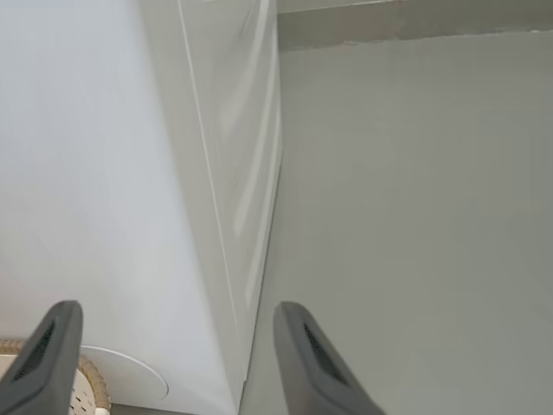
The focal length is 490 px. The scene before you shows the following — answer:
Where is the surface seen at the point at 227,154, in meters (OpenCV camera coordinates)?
(-0.031, -0.033, 0.307)

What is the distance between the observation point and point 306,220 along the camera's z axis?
1.951 ft

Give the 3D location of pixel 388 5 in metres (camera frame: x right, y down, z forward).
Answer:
(0.171, -0.322, 0.851)

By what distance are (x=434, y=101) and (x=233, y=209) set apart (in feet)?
1.653

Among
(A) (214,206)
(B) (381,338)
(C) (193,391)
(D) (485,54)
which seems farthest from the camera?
(D) (485,54)

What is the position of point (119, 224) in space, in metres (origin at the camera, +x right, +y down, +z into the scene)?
(-0.081, 0.009, 0.244)

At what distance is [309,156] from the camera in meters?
0.679

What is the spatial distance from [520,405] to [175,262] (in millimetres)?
331

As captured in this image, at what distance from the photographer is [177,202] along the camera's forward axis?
230 mm

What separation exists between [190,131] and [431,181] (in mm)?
456

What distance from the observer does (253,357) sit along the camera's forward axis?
46.8 cm

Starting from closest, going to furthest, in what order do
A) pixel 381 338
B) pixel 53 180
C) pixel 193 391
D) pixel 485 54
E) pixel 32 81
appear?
pixel 32 81
pixel 53 180
pixel 193 391
pixel 381 338
pixel 485 54

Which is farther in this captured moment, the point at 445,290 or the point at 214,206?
the point at 445,290

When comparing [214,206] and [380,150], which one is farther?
[380,150]

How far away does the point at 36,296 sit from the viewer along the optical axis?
0.301 m

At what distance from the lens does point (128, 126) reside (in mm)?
200

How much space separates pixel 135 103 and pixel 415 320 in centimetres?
38.5

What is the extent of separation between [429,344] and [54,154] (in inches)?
15.20

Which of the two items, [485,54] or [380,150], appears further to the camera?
[485,54]

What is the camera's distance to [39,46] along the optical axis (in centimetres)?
17.6

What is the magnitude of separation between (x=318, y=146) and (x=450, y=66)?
260 mm

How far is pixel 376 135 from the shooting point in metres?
0.700

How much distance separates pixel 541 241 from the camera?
55.8cm
